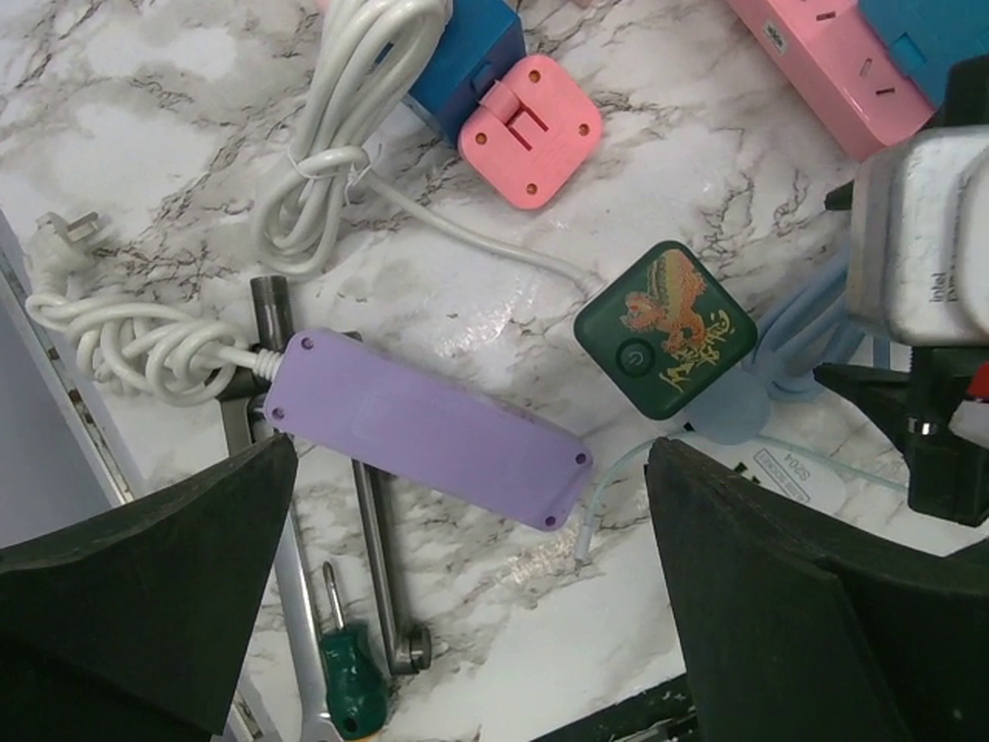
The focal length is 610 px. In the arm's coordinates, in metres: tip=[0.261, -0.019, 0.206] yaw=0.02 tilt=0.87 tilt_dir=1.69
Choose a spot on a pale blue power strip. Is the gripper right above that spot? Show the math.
Pale blue power strip: pixel (929, 34)
Going straight down, the gripper lands at: (523, 412)
Offset right in the image ~ 0.162 m
Offset up in the image ~ 0.149 m
Image right, in the arm's axes = (cos(yaw), sin(yaw)) = (cos(0.02), sin(0.02)) = (1.000, 0.020)
Image up, in the arm's axes = (-sin(yaw), cos(yaw)) = (-0.020, 1.000)
Move = offset right * image right + offset up * image up = 0.162 * (1.000, 0.020) + 0.149 * (-0.020, 1.000) = (0.159, 0.152) m
Target = tip + move = (0.261, -0.019) + (0.159, 0.152) = (0.420, 0.133) m
Distance to move = sqrt(0.159**2 + 0.152**2) = 0.220 m
Lined up (within 0.02 m)? 0.220 >= 0.02, so no
